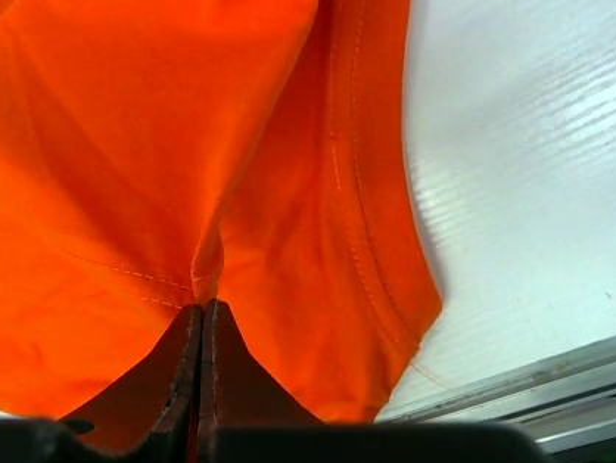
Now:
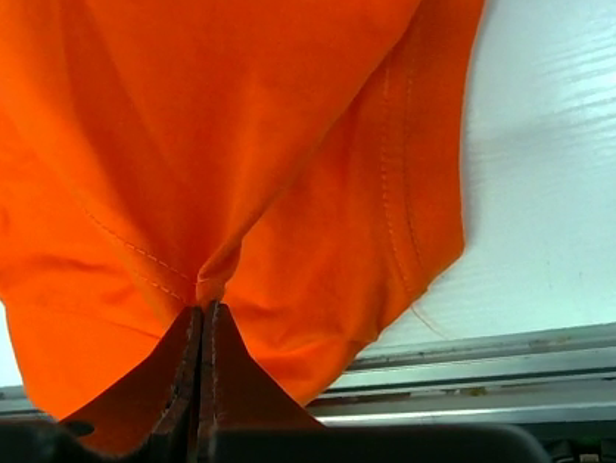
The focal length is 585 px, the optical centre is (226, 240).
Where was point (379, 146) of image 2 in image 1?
[344, 230]
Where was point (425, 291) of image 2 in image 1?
[418, 348]
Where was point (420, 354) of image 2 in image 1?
[438, 407]
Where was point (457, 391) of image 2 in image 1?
hidden
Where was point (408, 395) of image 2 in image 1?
hidden
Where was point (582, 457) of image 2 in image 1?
out of view
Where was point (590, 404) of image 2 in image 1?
[604, 424]
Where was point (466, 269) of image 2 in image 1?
[450, 320]
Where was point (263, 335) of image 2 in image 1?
hidden
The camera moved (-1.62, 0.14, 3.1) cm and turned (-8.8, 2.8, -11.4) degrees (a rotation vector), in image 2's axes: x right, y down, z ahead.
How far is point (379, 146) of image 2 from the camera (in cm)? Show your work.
In image 1: (344, 230)
Lens distortion: small
Without the rotation = (344, 230) rotated by (8.8, -2.8, 11.4) degrees = (324, 161)
Disparity in x = 324 - 379 = -55 px
Pixels from centre = 324 - 226 = 98 px
Depth = (focal length * move right - pixels from centre * move ahead) / disparity = (585 * (-1.62) - 98 * 3.1) / (-55) = (-947.7 - 303.8) / (-55) = -1251.5 / (-55) = 22.8 cm
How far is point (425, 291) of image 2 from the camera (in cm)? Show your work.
In image 1: (418, 348)
Lens distortion: small
Without the rotation = (418, 348) rotated by (8.8, -2.8, 11.4) degrees = (368, 288)
Disparity in x = 368 - 425 = -57 px
Pixels from centre = 368 - 226 = 142 px
Depth = (focal length * move right - pixels from centre * move ahead) / disparity = (585 * (-1.62) - 142 * 3.1) / (-57) = (-947.7 - 440.2) / (-57) = -1387.9 / (-57) = 24.3 cm
